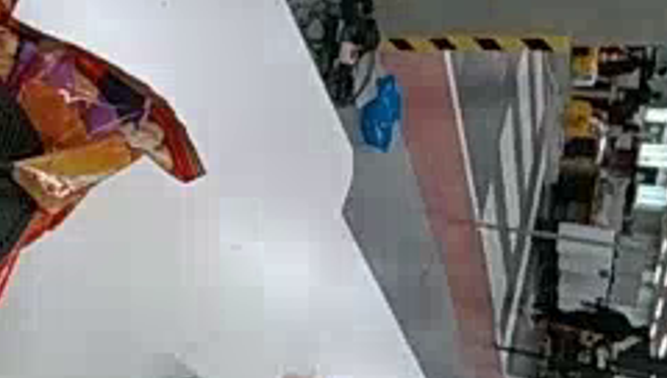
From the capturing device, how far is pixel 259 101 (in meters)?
0.537

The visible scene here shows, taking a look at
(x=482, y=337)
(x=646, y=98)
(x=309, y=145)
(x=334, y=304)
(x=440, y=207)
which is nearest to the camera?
(x=309, y=145)

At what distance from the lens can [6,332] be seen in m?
0.320

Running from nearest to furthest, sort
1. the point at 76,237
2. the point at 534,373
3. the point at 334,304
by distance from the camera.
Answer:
1. the point at 76,237
2. the point at 334,304
3. the point at 534,373

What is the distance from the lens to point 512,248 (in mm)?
7488

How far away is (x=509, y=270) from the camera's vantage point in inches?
298.54

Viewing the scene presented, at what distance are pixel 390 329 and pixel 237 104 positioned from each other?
2.433 feet

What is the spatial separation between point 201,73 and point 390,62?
2738mm

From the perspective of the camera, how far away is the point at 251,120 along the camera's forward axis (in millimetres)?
528

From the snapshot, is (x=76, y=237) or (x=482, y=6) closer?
(x=76, y=237)

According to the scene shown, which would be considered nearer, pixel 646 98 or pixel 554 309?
pixel 554 309

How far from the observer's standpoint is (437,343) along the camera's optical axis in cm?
479.5

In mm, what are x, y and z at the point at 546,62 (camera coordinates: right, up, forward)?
(2701, 1654, 8328)

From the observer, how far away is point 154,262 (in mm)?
430

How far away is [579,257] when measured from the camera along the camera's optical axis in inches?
373.28

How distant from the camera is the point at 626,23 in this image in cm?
236.3

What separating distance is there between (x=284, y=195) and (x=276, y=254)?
5.9 centimetres

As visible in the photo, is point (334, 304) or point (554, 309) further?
point (554, 309)

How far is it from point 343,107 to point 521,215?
5.842m

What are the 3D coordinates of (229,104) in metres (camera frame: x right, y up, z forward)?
(-0.087, 0.071, 0.494)

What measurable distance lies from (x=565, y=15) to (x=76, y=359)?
7.890 ft

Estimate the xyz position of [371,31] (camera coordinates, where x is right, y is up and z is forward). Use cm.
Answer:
(15.1, 67.7, 263.6)

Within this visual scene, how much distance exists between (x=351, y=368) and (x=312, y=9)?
157.9cm
